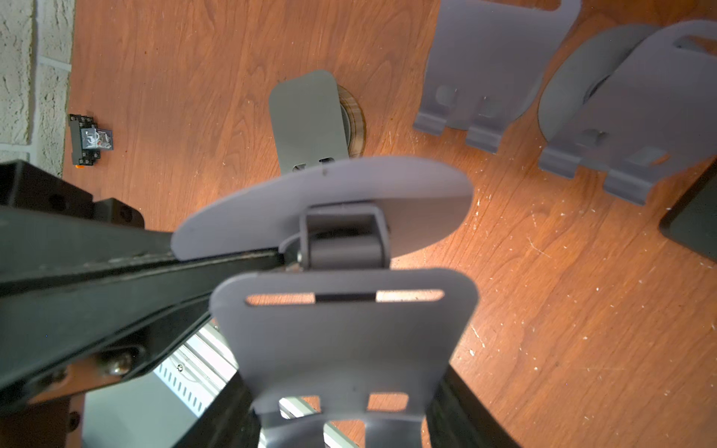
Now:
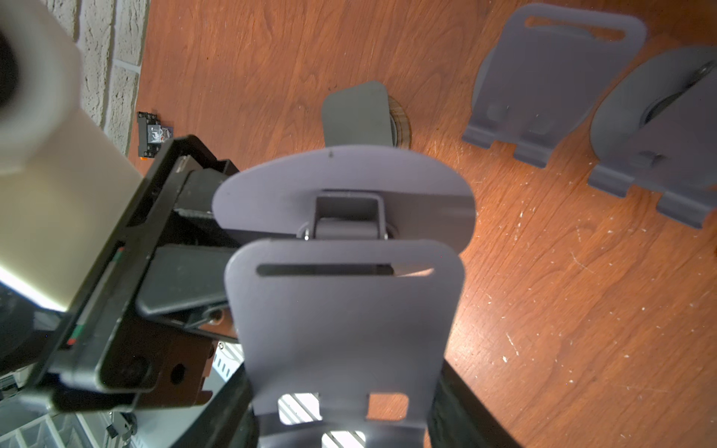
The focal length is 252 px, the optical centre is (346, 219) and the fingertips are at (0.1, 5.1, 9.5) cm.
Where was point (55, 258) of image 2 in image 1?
out of view
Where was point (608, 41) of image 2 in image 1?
[544, 11]
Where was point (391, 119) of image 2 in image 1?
[343, 110]
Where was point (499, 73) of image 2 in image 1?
[443, 52]
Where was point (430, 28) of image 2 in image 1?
[377, 13]
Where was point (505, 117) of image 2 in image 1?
[454, 101]
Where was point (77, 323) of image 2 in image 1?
out of view
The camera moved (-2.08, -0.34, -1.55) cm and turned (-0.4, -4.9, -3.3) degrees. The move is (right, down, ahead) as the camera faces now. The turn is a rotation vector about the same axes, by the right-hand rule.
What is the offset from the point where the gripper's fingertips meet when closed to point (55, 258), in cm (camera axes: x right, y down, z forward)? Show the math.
Match in image 1: out of view, so can't triangulate
Depth by eye ≈ 7.6 cm
Right of the camera = (x - centre x) · depth / focal length = (55 - 346) · 7.6 / 252 = -8.8 cm
Down from the camera = (y - centre y) · depth / focal length = (258 - 219) · 7.6 / 252 = 1.2 cm
Offset = (right, down, depth) - fingertips = (-8.8, 1.2, 7.6) - (0.1, 5.1, 9.5) = (-8.9, -3.9, -1.9) cm
Between the fingers? no
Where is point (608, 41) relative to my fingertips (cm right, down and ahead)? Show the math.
Match in image 1: (544, 11)
Lens distortion: small
Corrected for the turn = (544, 11) rotated by (0.4, 4.9, 3.3) degrees = (596, 5)
Disparity in y = 5 - 41 = -36 px
Pixels from centre = 5 - 219 = -214 px
Depth = (focal length · move down - pixels from centre · move ahead) / disparity = (252 · (-0.34) - (-214) · (-1.55)) / (-36) = (-85.68 - 331.7) / (-36) = -417.38 / (-36) = 11.6 cm
Right of the camera ≈ 12.2 cm
Down from the camera ≈ -7.7 cm
Offset = (right, down, depth) - fingertips = (12.2, -7.7, 11.6) - (0.1, 5.1, 9.5) = (12.1, -12.8, 2.1) cm
Between the fingers? no
